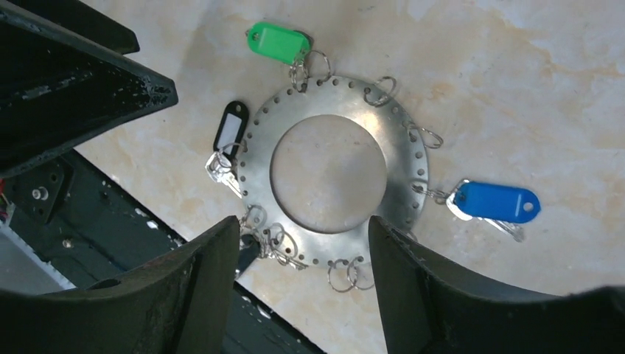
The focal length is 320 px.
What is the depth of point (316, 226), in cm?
24.0
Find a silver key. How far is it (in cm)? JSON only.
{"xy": [508, 228], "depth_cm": 20.3}
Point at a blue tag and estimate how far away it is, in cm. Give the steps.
Position in the image: (495, 202)
Edges: (494, 219), (500, 185)
Apparent size = sqrt((500 - 494)^2 + (219 - 185)^2) = 35 px
True size ≈ 2.1 cm
Distance = focal length * true size / apparent size = 320 * 2.1 / 35 = 19.2 cm
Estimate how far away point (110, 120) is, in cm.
15.3
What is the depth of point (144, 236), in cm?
28.6
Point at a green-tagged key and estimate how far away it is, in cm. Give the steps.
Position in the image: (276, 42)
Edges: (273, 58), (283, 28)
Apparent size = sqrt((283 - 273)^2 + (58 - 28)^2) = 32 px
True size ≈ 2.2 cm
Distance = focal length * true size / apparent size = 320 * 2.2 / 32 = 22.0 cm
